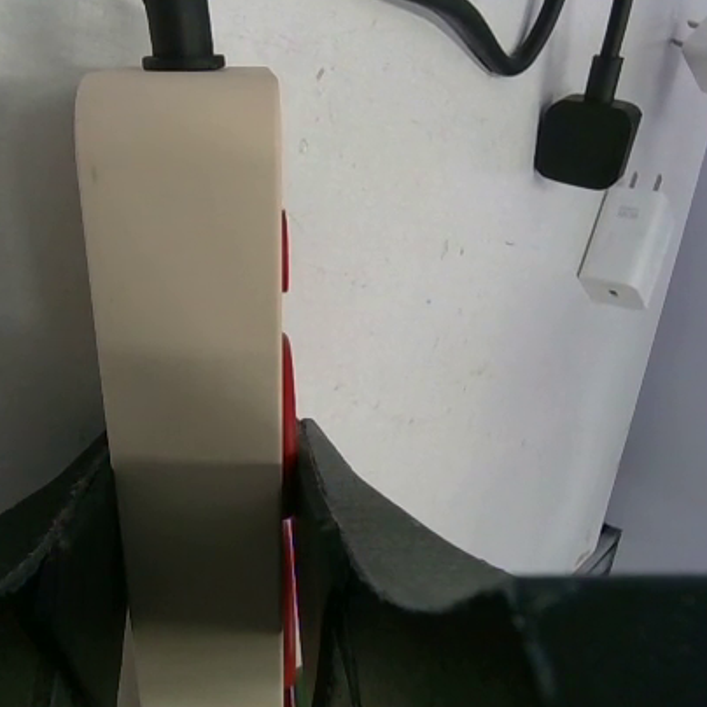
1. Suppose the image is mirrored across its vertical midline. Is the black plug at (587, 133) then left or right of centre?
Left
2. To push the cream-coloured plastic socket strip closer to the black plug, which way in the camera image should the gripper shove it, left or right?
Right
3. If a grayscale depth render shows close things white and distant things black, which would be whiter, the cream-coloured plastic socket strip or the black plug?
The cream-coloured plastic socket strip
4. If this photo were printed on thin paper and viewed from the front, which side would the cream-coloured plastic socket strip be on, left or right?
Left
